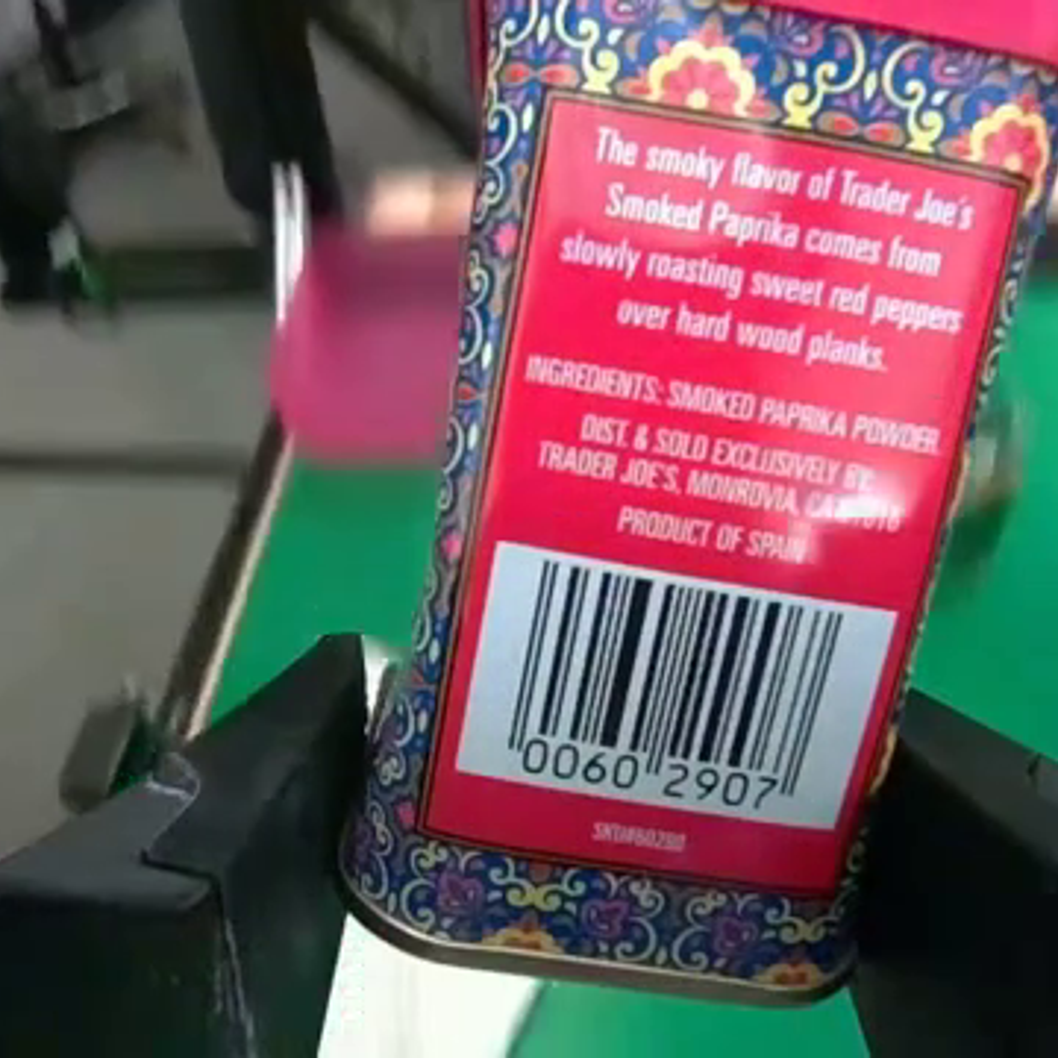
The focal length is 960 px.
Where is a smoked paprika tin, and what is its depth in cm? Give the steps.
Position in the image: (771, 163)
Endpoints: (447, 426), (948, 511)
Size in pixels = √((948 − 447)² + (511 − 426)²) = 508 px
Real size ≈ 3.7 cm
Distance = focal length × real size / size in pixels = 960 × 3.7 / 508 = 7.0 cm
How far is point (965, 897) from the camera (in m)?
0.07
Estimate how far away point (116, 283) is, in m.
0.77
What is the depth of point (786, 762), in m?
0.07
